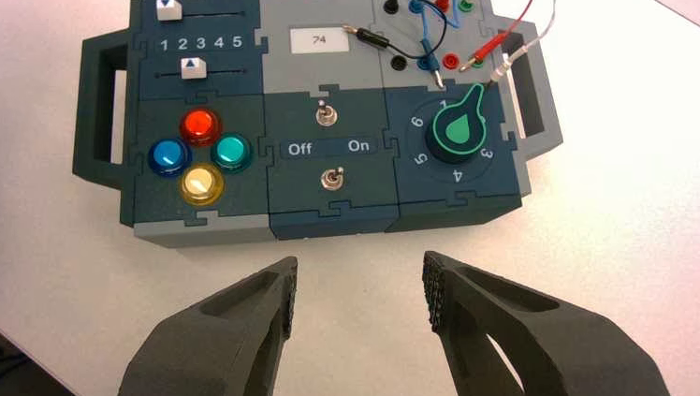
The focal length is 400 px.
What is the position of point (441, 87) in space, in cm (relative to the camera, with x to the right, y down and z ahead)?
(7.5, -9.2, 33.3)

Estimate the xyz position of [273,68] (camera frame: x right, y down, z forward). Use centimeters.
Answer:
(-6.3, -10.6, 32.4)

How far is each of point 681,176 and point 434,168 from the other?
0.305 m

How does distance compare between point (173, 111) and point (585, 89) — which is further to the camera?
point (585, 89)

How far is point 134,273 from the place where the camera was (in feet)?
1.167

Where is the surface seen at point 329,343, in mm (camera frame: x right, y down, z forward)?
(-18, 131, 357)

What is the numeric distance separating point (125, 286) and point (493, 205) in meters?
0.327

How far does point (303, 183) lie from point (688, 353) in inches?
15.56

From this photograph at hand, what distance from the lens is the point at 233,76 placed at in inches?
12.56

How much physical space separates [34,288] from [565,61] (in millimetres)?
586

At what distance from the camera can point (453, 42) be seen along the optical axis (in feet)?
1.129

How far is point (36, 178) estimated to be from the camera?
36.8 cm

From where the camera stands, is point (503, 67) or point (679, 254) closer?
point (503, 67)

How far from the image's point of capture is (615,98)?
0.445 m

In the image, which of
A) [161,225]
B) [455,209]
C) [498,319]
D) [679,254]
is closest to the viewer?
[498,319]

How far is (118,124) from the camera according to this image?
0.388 m

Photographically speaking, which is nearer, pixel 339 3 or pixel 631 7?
pixel 339 3

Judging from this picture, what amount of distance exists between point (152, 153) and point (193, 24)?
0.118 m

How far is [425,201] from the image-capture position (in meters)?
0.307

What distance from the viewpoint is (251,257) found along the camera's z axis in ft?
1.210

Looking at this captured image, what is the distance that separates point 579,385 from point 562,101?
436 mm

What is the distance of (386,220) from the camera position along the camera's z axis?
31.0cm

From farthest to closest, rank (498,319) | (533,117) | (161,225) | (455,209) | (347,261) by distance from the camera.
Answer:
1. (347,261)
2. (533,117)
3. (455,209)
4. (161,225)
5. (498,319)
